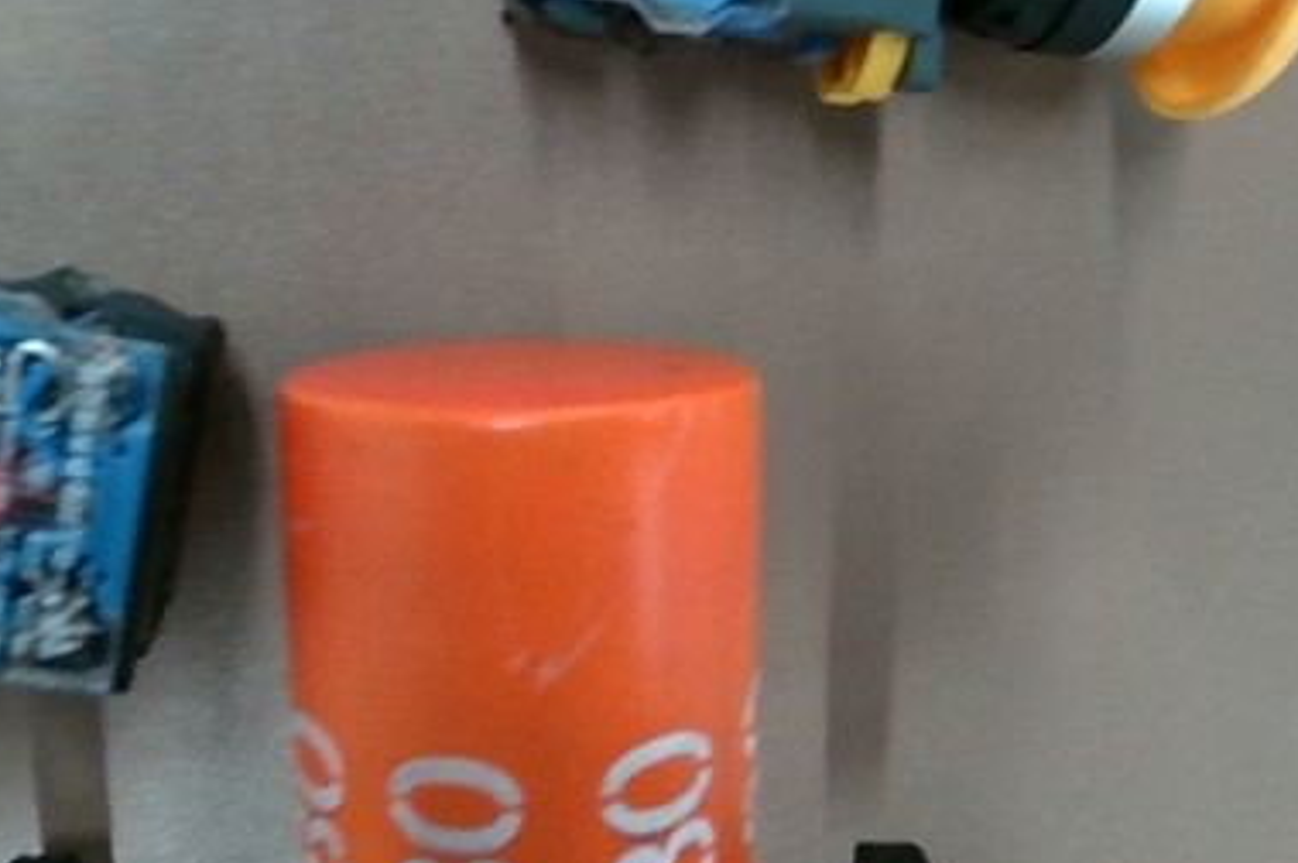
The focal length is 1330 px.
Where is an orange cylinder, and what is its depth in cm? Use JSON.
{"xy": [522, 518], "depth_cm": 10.8}
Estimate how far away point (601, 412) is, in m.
0.109
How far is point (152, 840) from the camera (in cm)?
15.0
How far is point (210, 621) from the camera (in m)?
0.148
